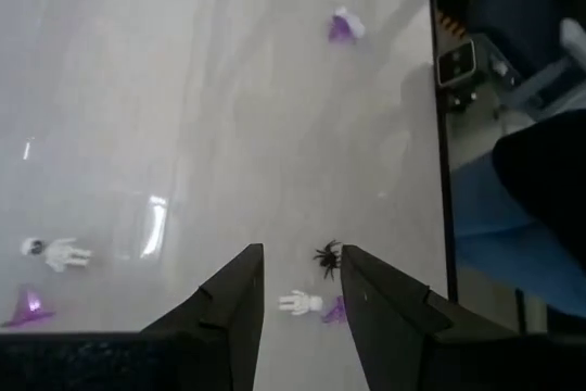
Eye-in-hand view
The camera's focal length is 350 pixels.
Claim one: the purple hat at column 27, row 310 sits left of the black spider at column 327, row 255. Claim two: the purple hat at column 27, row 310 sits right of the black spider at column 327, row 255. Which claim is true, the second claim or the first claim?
The first claim
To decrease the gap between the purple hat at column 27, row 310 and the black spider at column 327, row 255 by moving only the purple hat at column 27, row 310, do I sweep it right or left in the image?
Right
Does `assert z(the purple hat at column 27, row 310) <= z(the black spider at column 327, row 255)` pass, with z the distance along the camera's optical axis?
Yes
